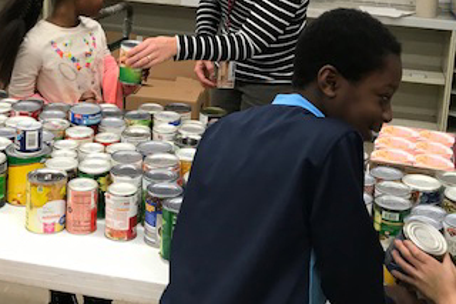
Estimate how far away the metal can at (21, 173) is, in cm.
169.9
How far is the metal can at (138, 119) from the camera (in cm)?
204.1
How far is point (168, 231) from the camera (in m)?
1.482
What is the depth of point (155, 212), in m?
1.544
